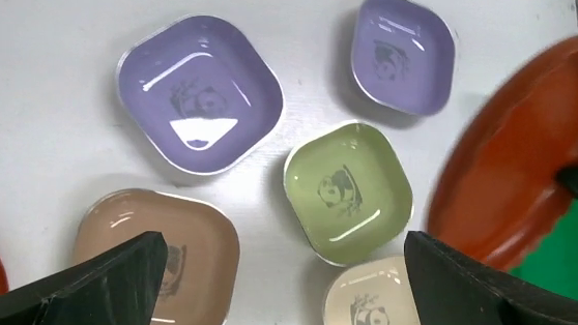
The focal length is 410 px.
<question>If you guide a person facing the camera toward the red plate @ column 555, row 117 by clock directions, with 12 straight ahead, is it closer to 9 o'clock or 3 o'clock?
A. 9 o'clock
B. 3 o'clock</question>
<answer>A. 9 o'clock</answer>
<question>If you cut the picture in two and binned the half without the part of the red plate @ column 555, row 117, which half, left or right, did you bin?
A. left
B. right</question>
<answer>A. left</answer>
